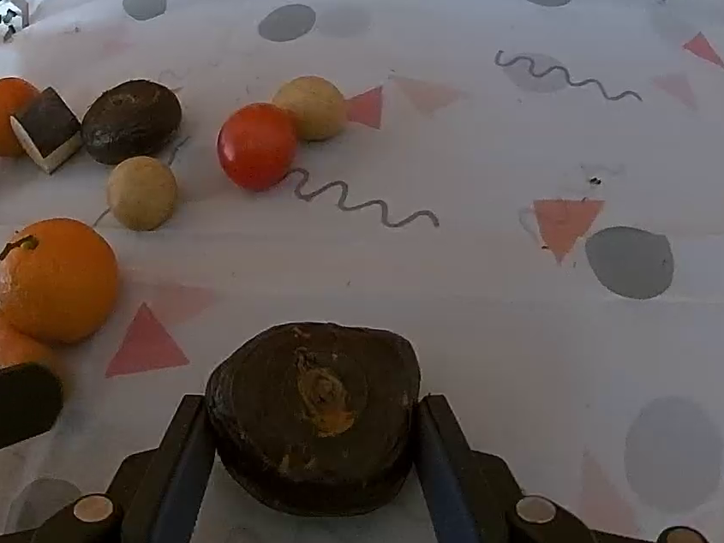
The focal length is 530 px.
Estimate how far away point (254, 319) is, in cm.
15.2
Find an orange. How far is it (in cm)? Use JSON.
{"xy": [59, 274], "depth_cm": 14.0}
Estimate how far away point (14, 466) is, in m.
0.131
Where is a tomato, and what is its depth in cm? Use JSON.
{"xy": [254, 139], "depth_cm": 17.1}
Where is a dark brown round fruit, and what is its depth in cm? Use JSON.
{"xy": [135, 116], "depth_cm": 19.5}
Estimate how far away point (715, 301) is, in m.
0.125
